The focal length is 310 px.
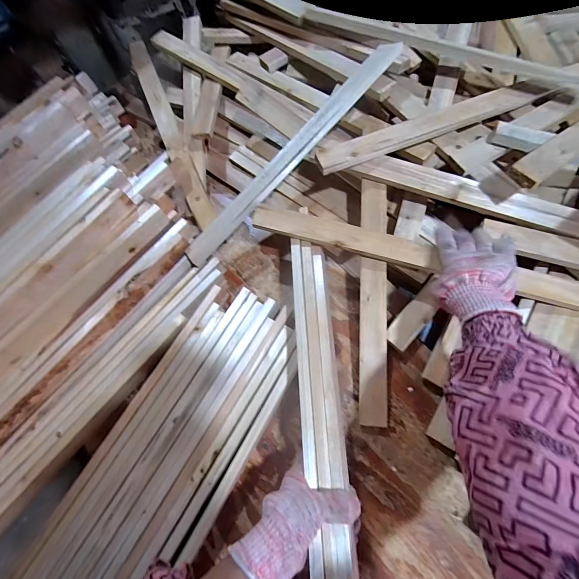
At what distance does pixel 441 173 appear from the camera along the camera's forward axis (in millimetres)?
488

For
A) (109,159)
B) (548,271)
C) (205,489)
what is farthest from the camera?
(109,159)

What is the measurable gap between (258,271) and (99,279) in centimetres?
25.6

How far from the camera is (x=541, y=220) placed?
1.475ft

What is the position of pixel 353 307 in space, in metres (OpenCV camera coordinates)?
(0.109, 0.031, 0.525)

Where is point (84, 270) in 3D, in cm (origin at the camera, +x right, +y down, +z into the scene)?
(-31.2, -2.8, 46.7)

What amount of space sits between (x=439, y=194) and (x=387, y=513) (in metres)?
0.470

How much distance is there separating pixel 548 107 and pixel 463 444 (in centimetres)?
56.8

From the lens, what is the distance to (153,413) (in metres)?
0.457

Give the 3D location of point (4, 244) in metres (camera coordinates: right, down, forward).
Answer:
(-0.409, -0.065, 0.441)

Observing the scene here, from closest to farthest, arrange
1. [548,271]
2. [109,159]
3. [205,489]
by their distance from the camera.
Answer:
[205,489], [548,271], [109,159]

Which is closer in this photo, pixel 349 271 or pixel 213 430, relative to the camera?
pixel 213 430

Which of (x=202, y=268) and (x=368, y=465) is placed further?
(x=202, y=268)

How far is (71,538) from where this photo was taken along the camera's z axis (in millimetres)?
407

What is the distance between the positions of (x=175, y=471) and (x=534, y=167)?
2.089ft

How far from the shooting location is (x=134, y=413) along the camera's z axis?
1.508 feet

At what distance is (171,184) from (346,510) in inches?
21.41

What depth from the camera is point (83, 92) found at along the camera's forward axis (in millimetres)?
630

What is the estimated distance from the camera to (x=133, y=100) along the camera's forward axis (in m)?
0.750

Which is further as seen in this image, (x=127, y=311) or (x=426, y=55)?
(x=426, y=55)

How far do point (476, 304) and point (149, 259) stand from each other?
474 mm

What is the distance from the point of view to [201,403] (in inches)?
17.96

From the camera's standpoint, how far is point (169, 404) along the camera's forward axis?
46.0 cm
